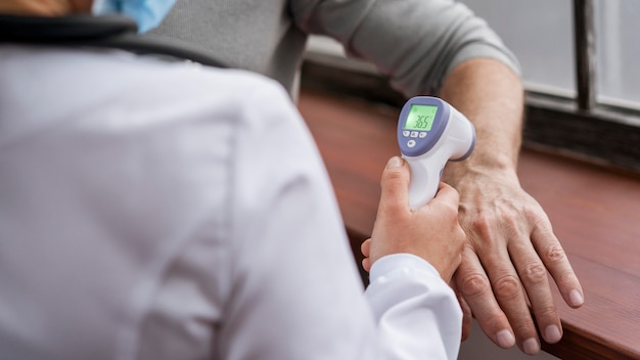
viewer distance to the infrared thermometer at (431,143): 34 inches
